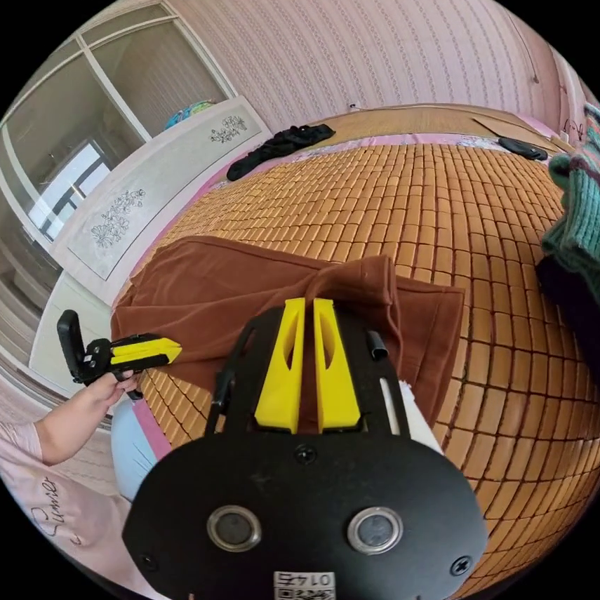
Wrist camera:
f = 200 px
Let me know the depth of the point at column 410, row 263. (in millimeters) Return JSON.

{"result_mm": 206}

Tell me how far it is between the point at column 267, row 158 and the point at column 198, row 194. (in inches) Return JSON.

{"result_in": 21}

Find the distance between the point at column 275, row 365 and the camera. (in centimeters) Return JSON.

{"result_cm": 8}

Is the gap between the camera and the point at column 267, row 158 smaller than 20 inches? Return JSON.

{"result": false}

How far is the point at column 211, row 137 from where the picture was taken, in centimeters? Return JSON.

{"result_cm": 105}

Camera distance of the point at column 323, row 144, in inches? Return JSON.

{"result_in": 26}

